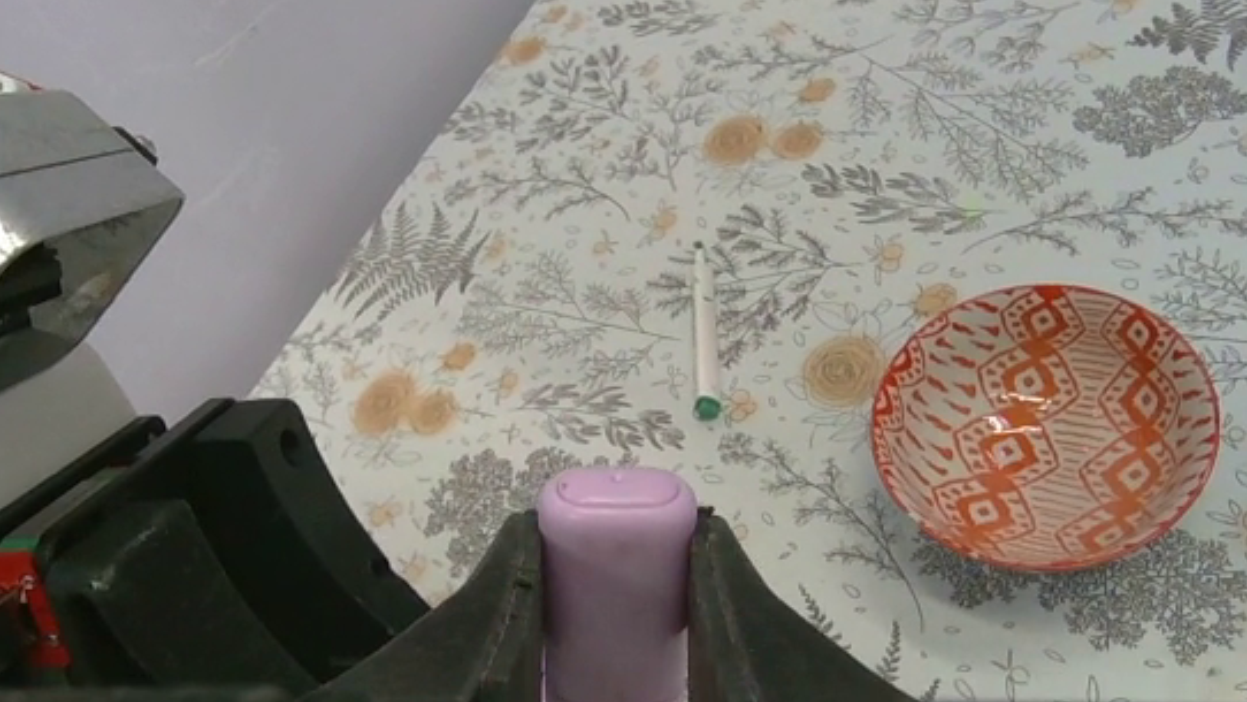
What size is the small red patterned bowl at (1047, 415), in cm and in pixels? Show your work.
Physical span: about 11.0 cm
Edges: (1045, 286), (1045, 569)
Span in the image = 569 - 286 = 283 px
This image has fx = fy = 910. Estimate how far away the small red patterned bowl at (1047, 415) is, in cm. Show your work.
Distance = focal length * physical span / span in the image = 910 * 11.0 / 283 = 35.4 cm
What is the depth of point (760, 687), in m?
0.081
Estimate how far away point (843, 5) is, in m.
0.558
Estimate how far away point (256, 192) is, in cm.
61.2
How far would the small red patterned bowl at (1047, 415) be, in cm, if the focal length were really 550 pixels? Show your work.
Distance = focal length * physical span / span in the image = 550 * 11.0 / 283 = 21.4 cm
